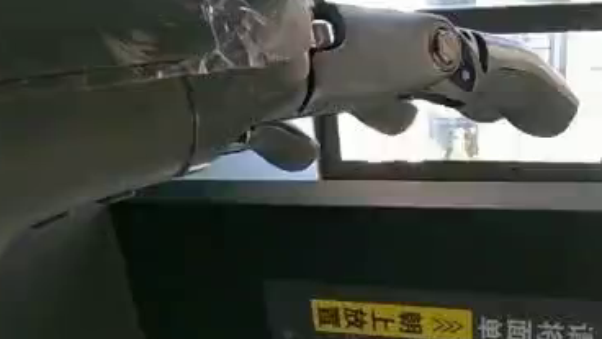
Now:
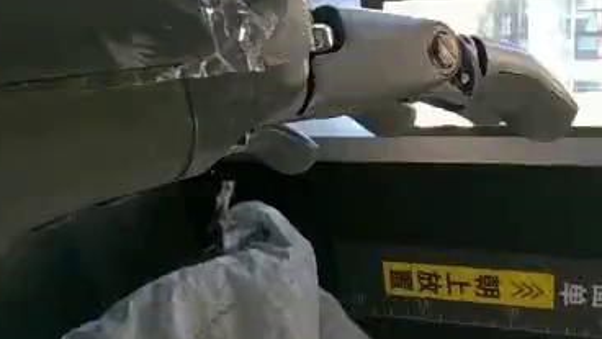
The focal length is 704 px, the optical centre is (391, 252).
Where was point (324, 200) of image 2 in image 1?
[256, 241]
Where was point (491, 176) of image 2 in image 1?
[411, 218]
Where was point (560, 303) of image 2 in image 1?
[478, 337]
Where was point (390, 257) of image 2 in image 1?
[317, 296]
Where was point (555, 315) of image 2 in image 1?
out of view
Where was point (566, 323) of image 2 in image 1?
out of view
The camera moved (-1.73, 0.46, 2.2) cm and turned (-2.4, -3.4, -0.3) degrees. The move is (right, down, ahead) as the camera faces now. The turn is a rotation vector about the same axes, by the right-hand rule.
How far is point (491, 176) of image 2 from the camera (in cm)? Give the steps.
Same point in image 1: (411, 218)
Lens distortion: small
With the camera's turn undone = (411, 218) rotated by (2.4, 3.4, 0.3) degrees = (453, 188)
Parallax in x = 453 - 491 = -38 px
Pixels from centre = 453 - 391 = 62 px
Depth = (focal length * move right - pixels from centre * move ahead) / parallax = (704 * (-1.73) - 62 * 2.2) / (-38) = (-1217.92 - 136.4) / (-38) = -1354.32 / (-38) = 35.6 cm
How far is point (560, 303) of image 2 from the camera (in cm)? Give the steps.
Same point in image 1: (478, 337)
Lens distortion: small
With the camera's turn undone = (478, 337) rotated by (2.4, 3.4, 0.3) degrees = (520, 308)
Parallax in x = 520 - 560 = -40 px
Pixels from centre = 520 - 391 = 129 px
Depth = (focal length * move right - pixels from centre * move ahead) / parallax = (704 * (-1.73) - 129 * 2.2) / (-40) = (-1217.92 - 283.8) / (-40) = -1501.72 / (-40) = 37.5 cm
